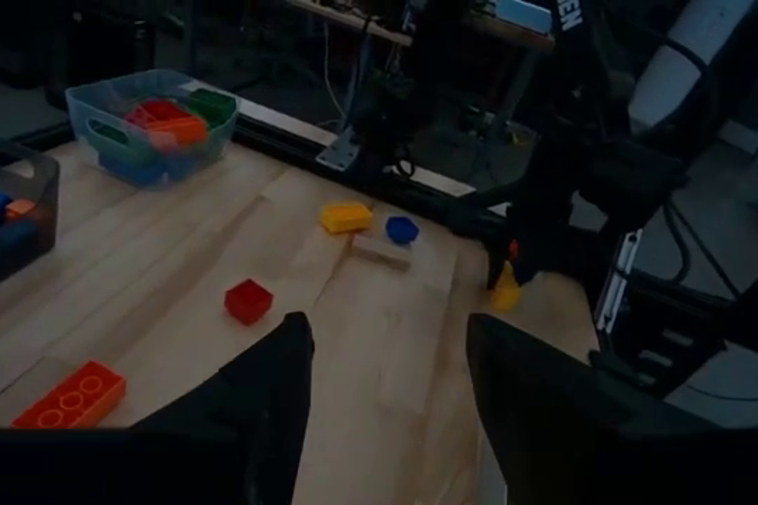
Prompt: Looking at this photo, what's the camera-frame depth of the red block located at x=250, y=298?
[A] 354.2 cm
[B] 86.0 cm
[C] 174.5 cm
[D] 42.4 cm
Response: [D] 42.4 cm

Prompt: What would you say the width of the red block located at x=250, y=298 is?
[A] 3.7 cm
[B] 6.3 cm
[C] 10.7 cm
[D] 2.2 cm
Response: [A] 3.7 cm

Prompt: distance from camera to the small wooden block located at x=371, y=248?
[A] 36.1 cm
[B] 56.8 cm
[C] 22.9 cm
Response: [B] 56.8 cm

